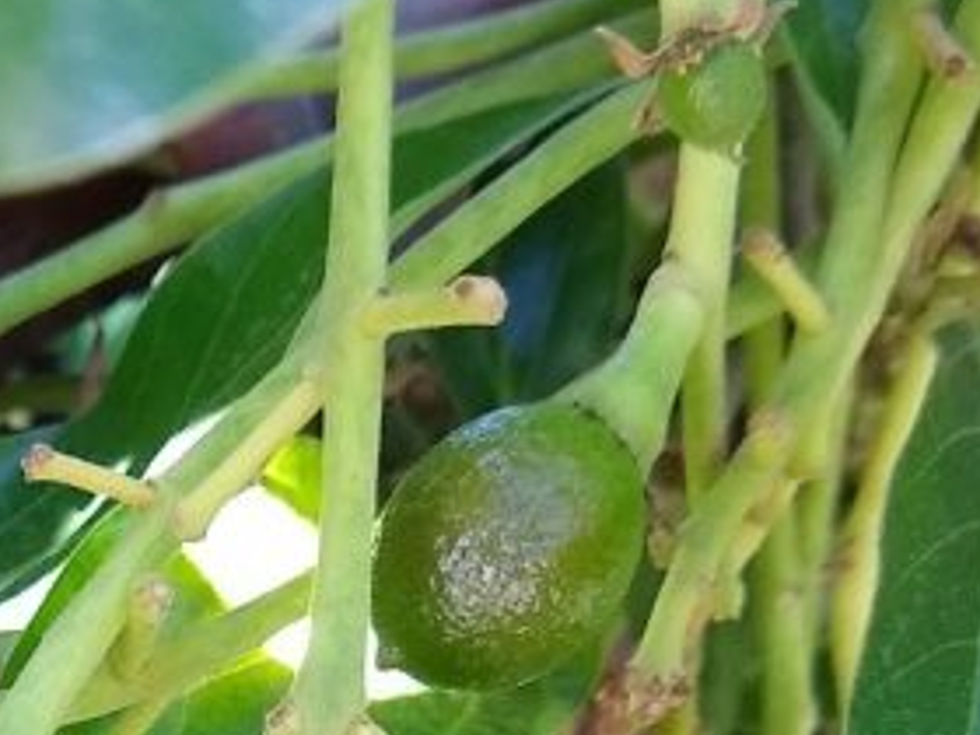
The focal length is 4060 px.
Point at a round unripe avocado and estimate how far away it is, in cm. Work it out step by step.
Position in the image: (509, 547)
Edges: (404, 670), (610, 428)
Size in pixels = √((610 - 404)² + (670 - 428)²) = 318 px
Real size ≈ 2.3 cm
Depth = focal length · real size / size in pixels = 4060 · 2.3 / 318 = 29.4 cm
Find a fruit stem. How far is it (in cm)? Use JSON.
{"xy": [341, 509], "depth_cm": 27.7}
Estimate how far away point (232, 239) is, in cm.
39.4
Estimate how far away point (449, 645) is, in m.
0.292
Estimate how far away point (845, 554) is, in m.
0.404
